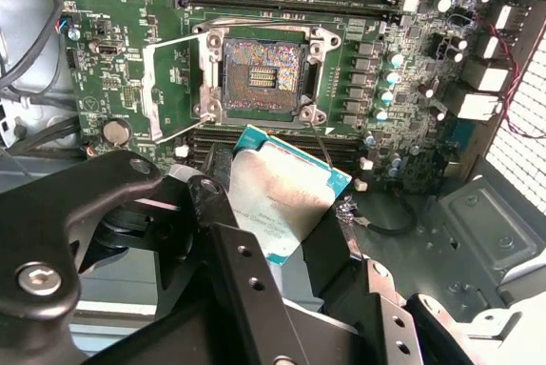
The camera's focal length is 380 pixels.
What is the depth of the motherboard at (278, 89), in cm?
27.1
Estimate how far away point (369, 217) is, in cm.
30.4
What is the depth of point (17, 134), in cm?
31.7
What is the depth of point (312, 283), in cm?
13.4
